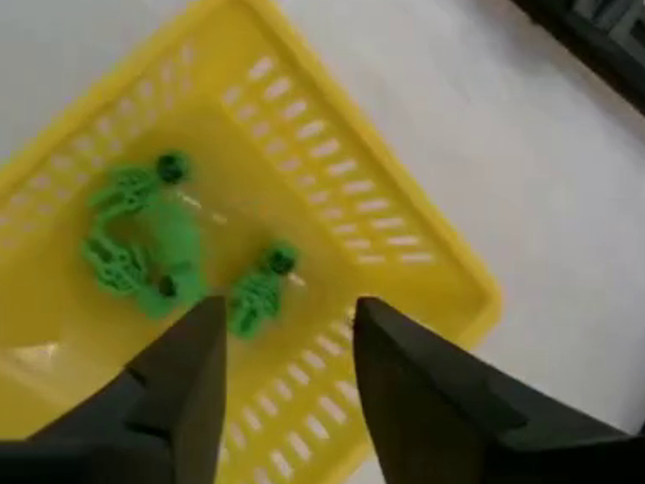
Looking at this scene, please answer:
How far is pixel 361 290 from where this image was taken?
0.640 feet

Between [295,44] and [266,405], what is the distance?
0.367ft

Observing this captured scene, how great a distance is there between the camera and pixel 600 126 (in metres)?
0.235

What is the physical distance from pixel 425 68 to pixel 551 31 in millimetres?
55

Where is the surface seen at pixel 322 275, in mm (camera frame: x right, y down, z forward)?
(-1, 11, 192)

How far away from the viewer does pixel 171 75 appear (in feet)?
0.474

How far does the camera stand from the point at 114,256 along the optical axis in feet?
0.531

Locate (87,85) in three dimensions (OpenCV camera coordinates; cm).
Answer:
(-7.6, -5.1, 17.0)

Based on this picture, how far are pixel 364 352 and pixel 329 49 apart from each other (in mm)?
131

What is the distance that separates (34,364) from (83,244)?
0.043 metres

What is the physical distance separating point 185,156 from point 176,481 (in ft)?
0.425

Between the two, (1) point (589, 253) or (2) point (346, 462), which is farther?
(1) point (589, 253)

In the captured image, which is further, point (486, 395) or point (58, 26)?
point (58, 26)

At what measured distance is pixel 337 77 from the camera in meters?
0.198

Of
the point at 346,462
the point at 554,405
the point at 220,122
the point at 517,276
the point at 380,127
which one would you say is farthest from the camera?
the point at 517,276

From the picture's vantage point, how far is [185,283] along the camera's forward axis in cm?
17.0

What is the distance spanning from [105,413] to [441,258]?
0.115 m

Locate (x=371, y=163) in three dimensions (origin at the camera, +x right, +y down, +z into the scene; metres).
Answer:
(0.012, -0.021, 0.148)

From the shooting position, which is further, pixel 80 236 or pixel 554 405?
pixel 80 236

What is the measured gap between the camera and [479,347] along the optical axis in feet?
0.730

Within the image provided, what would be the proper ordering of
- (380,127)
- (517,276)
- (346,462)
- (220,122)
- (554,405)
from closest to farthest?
(554,405)
(346,462)
(220,122)
(380,127)
(517,276)

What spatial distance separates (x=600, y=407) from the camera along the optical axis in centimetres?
24.4

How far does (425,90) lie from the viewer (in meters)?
0.209
